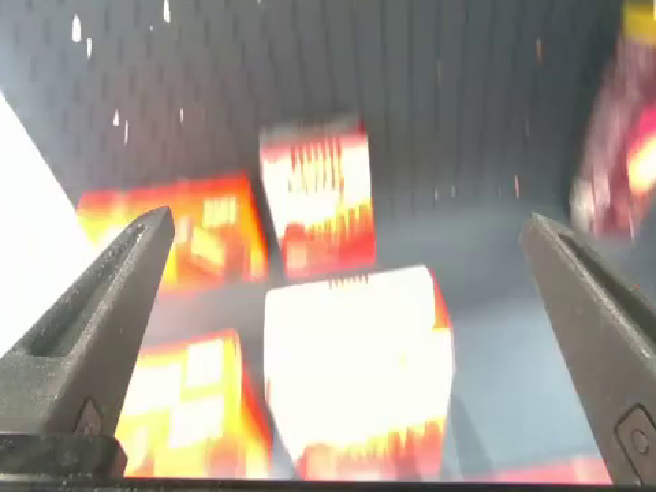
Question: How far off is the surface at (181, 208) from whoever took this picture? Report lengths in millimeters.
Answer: Approximately 435 mm.

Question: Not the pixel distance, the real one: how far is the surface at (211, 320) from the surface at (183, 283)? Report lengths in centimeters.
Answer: Approximately 6.8 cm.

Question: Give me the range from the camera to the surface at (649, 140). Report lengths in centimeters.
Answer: Approximately 40.5 cm.

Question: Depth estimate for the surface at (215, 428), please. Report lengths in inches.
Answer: Approximately 11.2 in.

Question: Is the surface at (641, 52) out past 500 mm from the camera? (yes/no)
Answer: No.

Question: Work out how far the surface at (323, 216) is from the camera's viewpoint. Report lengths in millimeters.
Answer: Approximately 448 mm.

